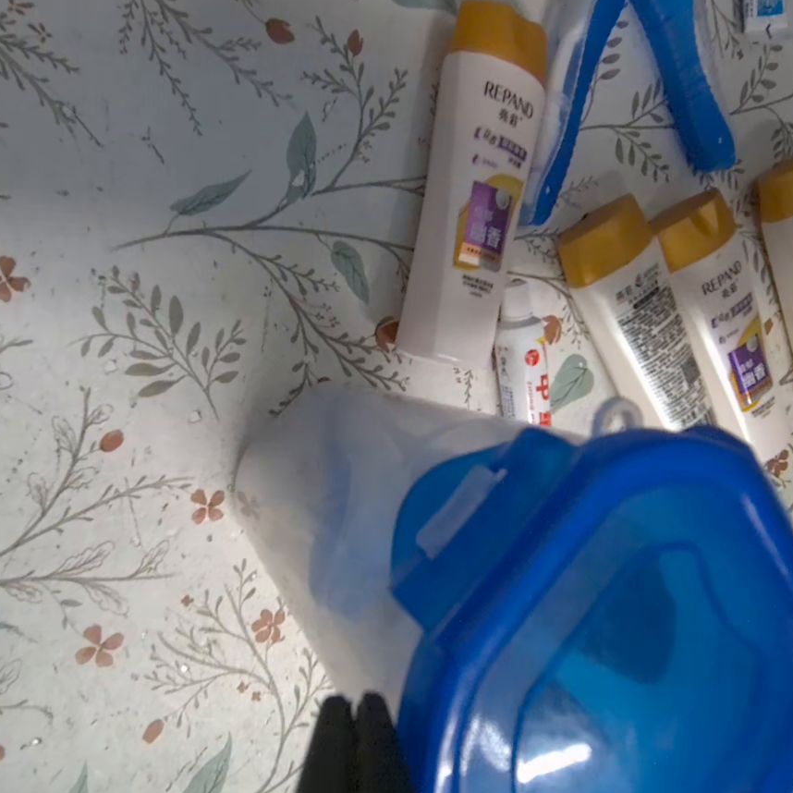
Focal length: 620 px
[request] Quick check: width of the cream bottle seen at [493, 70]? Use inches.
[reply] 1.4in
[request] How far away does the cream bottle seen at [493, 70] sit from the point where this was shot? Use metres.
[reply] 0.213m
